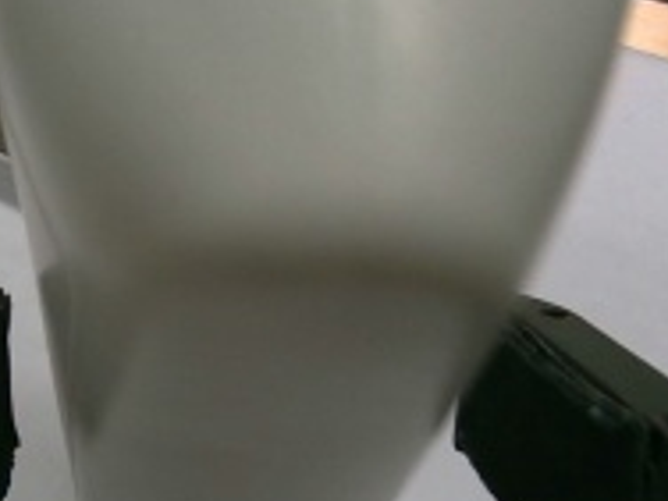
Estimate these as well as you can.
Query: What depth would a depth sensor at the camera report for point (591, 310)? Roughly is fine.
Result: about 11 inches
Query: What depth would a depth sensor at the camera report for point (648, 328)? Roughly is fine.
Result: about 11 inches
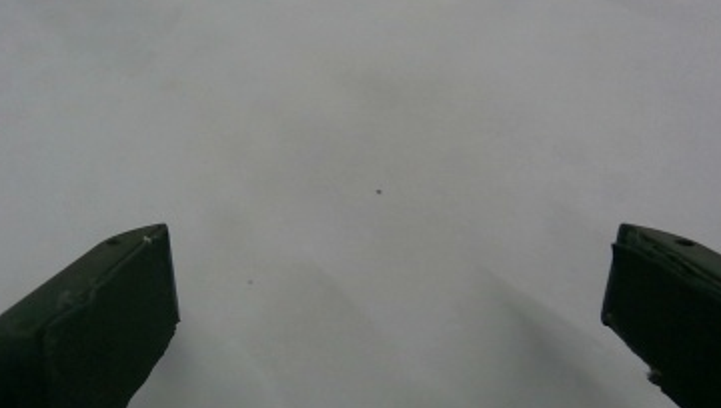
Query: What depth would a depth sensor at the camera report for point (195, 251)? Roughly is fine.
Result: about 5 inches
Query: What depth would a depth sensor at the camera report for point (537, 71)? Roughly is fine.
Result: about 6 inches
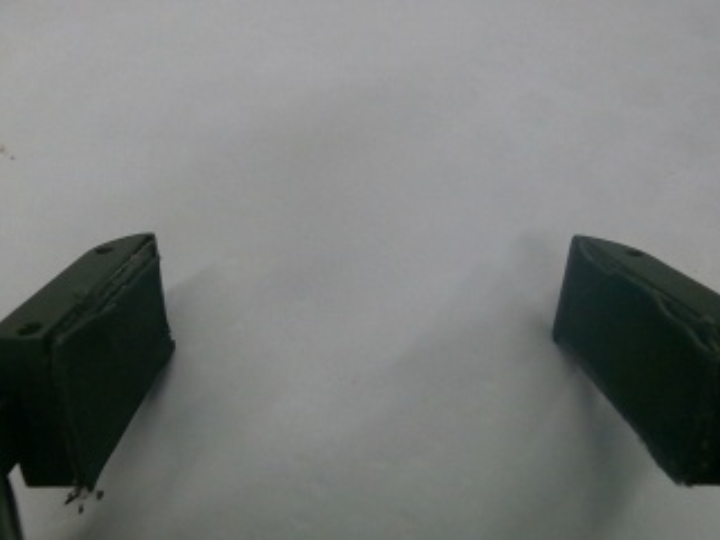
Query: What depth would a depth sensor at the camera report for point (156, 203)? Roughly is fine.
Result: about 4 inches
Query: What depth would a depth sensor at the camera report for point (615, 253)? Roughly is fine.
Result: about 3 inches
